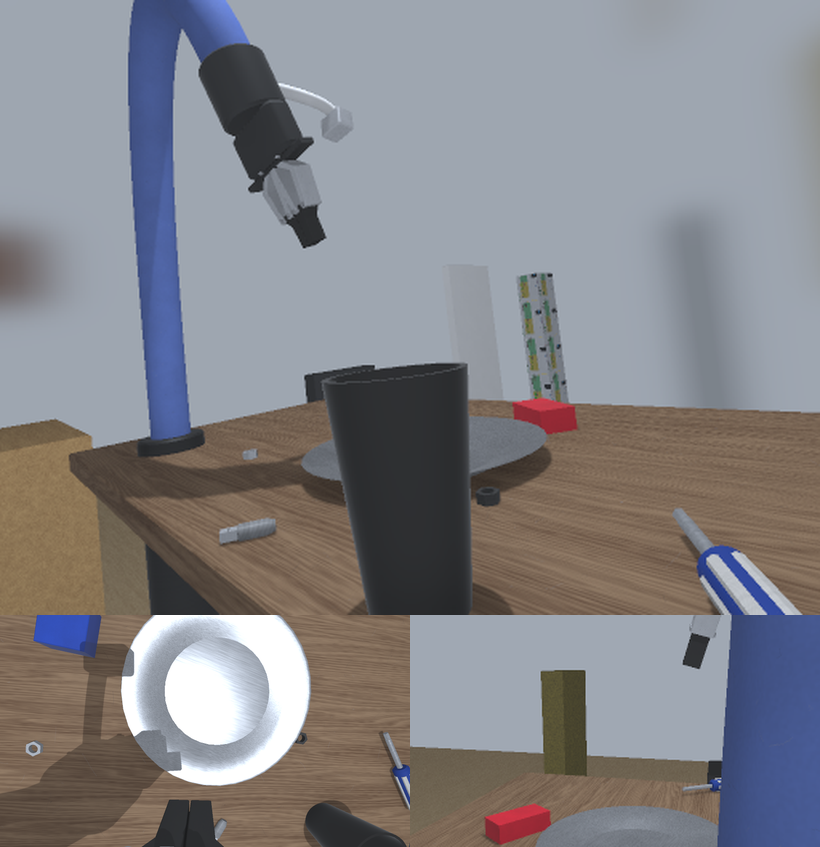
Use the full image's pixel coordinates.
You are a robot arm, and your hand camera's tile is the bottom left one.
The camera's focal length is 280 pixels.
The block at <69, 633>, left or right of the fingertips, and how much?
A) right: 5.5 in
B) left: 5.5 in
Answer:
B)
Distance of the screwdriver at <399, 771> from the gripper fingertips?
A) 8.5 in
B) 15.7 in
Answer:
B)
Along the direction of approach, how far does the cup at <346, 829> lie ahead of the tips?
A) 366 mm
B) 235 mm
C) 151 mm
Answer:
C)
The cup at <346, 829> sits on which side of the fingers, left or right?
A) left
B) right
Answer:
B)
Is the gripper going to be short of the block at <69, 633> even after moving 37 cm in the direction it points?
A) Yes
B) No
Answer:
B)
